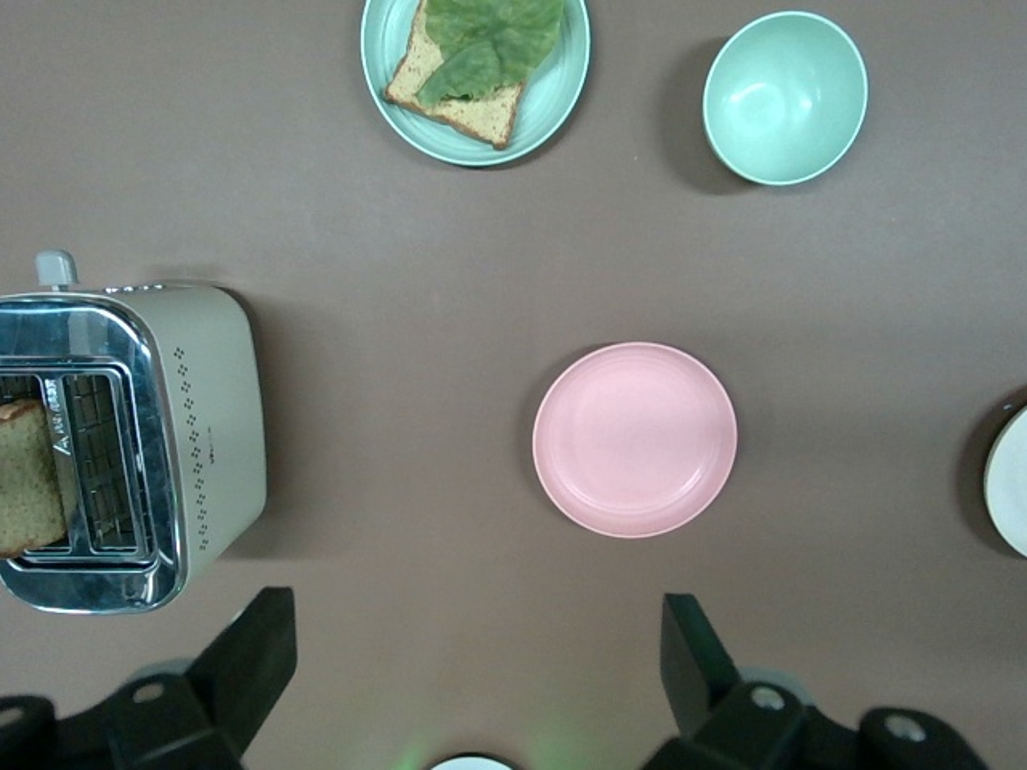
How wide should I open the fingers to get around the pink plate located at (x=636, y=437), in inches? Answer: 8.0
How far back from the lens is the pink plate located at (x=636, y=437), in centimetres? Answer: 62.6
